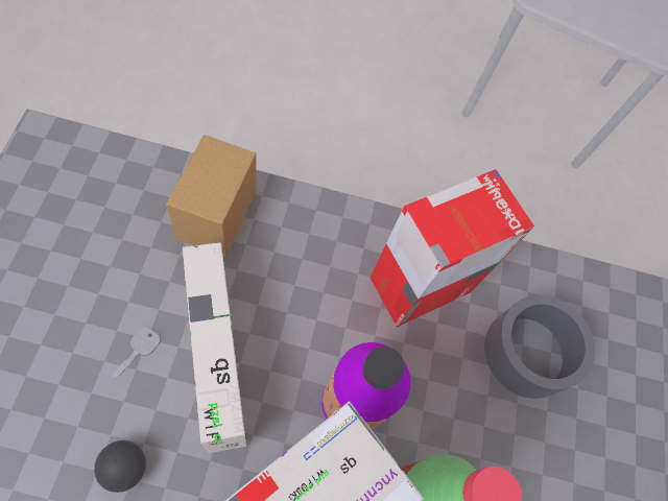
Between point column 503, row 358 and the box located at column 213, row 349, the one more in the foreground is the box located at column 213, row 349.
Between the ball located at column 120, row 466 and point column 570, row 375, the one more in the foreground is the ball located at column 120, row 466.
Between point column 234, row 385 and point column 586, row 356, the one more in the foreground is point column 234, row 385.
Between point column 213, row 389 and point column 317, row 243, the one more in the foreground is point column 213, row 389.
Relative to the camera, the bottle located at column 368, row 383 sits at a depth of 17.4 inches.
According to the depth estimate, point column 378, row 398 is 17.9 inches from the camera.
